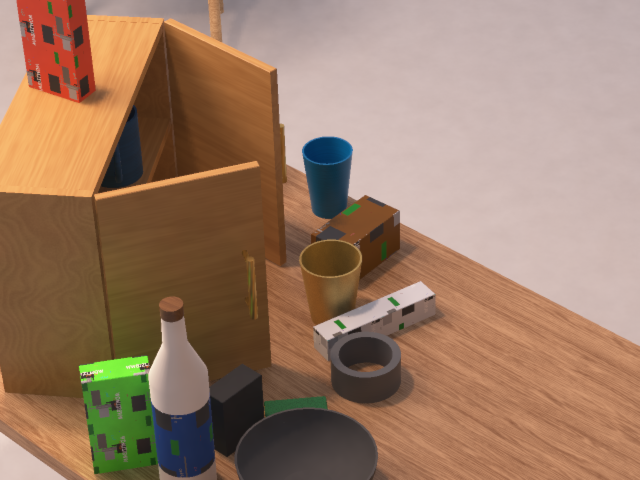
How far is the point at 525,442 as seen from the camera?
2500mm

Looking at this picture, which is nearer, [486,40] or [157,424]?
[157,424]

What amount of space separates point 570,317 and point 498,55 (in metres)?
2.093

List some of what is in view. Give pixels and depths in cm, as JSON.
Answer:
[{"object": "box", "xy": [365, 231], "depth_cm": 277.0}]

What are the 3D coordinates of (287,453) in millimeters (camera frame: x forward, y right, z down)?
(2474, -44, 287)

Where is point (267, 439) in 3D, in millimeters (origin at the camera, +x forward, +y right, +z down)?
(2465, -70, 267)

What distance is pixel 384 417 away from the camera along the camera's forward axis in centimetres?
254.9

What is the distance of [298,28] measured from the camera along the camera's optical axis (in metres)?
4.856

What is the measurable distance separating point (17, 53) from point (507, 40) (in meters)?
1.275

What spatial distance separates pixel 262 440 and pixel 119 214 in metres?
0.358

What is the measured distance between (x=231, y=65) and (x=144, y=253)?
1.201 ft

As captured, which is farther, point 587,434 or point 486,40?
point 486,40

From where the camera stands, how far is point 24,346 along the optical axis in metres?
2.555

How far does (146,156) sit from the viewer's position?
9.035ft

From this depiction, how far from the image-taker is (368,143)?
4412 mm

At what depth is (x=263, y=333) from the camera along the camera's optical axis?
8.520ft

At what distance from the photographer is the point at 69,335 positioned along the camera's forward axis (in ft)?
8.303

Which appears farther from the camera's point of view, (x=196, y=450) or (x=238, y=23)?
(x=238, y=23)
